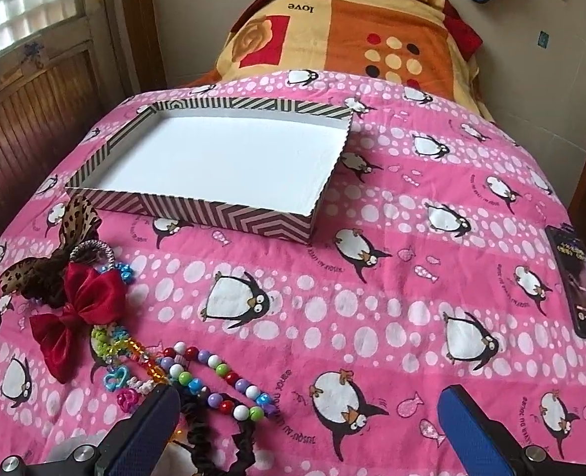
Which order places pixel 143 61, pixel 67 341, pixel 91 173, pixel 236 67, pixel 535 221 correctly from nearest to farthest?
pixel 67 341, pixel 535 221, pixel 91 173, pixel 236 67, pixel 143 61

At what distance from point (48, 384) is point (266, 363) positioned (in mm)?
198

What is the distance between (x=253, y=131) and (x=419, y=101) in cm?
27.6

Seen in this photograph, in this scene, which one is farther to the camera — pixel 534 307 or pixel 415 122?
pixel 415 122

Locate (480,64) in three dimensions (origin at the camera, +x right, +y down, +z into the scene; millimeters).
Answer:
(461, -479, 591)

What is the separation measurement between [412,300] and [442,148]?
257 mm

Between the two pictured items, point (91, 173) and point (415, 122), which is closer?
point (91, 173)

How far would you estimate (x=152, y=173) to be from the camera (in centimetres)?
36.7

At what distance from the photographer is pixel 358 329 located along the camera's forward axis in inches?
8.54

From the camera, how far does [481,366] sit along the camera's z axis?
0.622ft

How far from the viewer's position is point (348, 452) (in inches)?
6.04

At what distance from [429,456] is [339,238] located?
7.76 inches

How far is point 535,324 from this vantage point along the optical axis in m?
0.214

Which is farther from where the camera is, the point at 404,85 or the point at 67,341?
the point at 404,85

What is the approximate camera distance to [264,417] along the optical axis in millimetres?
172

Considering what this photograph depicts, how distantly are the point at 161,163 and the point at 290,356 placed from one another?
313 millimetres

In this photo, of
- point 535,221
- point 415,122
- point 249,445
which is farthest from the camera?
point 415,122

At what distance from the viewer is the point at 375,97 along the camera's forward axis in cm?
45.5

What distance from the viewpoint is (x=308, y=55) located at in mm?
513

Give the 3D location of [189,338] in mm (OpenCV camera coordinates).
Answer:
(-79, 73, 213)

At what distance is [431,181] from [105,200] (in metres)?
0.386

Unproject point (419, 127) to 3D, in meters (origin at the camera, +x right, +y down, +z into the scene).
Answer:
(0.185, -0.175, 0.415)

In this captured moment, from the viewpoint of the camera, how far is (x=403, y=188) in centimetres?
33.7
